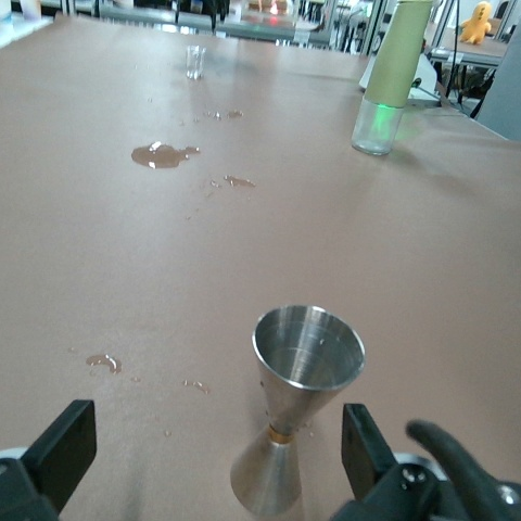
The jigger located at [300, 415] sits 4.0 cm from the gripper's fingertips.
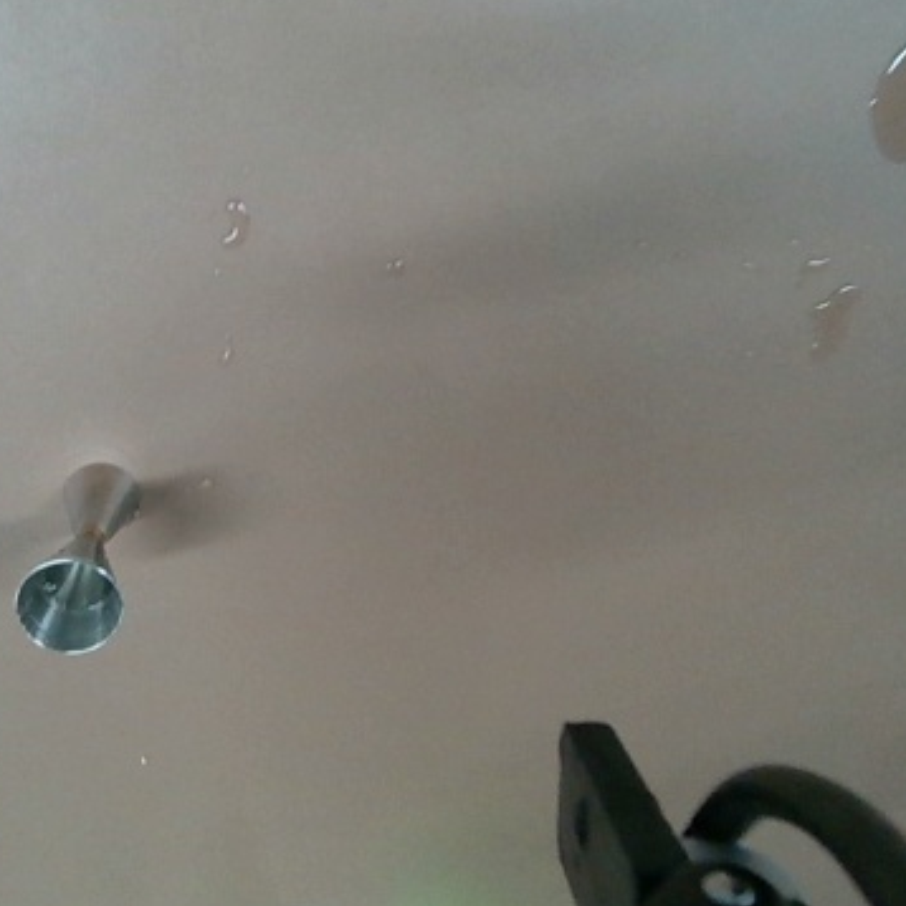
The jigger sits 31.1 cm from the gripper's fingertips.
